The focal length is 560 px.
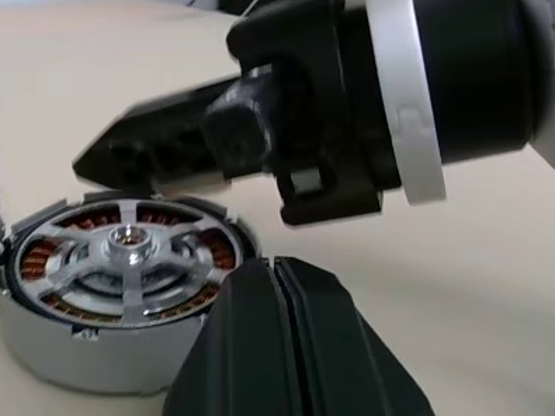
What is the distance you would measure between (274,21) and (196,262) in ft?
0.29

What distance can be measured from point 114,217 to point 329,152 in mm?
104

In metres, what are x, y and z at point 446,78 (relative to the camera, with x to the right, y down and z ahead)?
(0.038, -0.030, 0.130)

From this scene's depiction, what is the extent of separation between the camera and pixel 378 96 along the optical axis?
12.8 centimetres

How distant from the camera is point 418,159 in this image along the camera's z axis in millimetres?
126

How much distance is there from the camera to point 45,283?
0.17m

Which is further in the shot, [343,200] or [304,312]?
[343,200]

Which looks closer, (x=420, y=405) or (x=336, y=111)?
(x=420, y=405)

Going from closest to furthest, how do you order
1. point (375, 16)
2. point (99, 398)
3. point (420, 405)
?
1. point (420, 405)
2. point (375, 16)
3. point (99, 398)

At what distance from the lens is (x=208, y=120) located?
12.1 centimetres

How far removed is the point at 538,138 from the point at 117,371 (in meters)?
0.13

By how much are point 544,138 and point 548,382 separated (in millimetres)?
98

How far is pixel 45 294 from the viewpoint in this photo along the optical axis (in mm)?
164

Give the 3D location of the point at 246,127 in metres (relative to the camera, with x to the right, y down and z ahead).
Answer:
(-0.007, -0.017, 0.119)

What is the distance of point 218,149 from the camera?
125 mm

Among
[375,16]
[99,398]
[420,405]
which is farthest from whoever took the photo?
[99,398]

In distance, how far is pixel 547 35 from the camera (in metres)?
0.12

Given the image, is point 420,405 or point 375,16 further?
point 375,16

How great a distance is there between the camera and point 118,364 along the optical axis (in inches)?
6.10

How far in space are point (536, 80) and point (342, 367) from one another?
0.09 m

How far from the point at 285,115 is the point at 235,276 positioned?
0.06m

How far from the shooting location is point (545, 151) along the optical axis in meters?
0.14

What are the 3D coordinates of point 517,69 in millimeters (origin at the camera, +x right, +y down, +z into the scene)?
(53, -31, 127)
